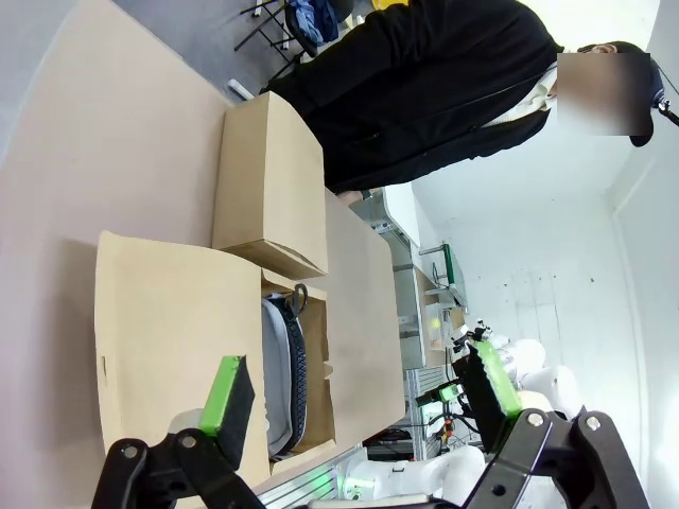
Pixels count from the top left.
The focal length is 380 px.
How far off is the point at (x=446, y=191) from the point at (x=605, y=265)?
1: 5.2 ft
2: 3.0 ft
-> 1
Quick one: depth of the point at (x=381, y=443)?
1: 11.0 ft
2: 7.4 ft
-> 2
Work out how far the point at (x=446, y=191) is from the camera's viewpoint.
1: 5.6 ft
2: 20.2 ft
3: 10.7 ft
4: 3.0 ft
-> 3
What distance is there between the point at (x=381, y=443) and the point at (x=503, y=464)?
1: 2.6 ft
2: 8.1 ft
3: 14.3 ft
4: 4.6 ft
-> 2
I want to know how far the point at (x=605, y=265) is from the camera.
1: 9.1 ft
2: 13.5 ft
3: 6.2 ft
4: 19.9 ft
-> 1
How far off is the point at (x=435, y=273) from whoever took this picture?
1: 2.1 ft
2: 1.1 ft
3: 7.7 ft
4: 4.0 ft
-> 3
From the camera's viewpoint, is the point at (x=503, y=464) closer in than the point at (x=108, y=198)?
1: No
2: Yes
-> 2
